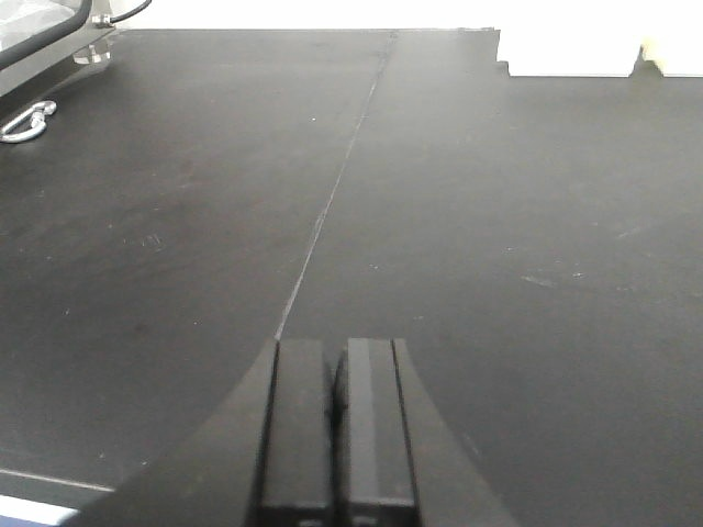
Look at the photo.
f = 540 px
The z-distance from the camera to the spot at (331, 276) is 35.2 centimeters.
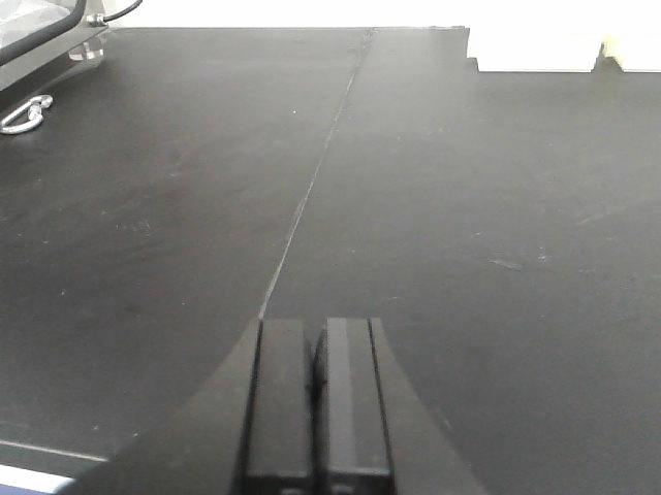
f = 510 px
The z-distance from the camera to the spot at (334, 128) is 52.0 centimeters.
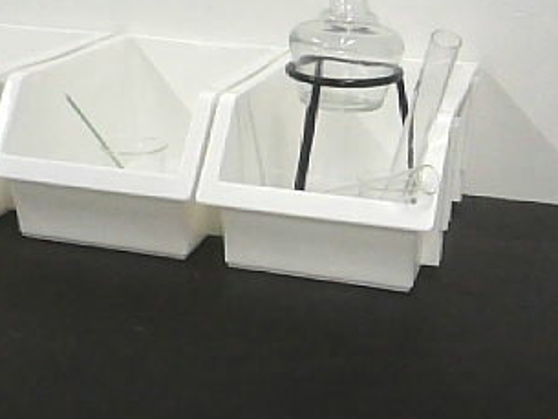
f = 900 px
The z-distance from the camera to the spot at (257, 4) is 74.6 centimeters.
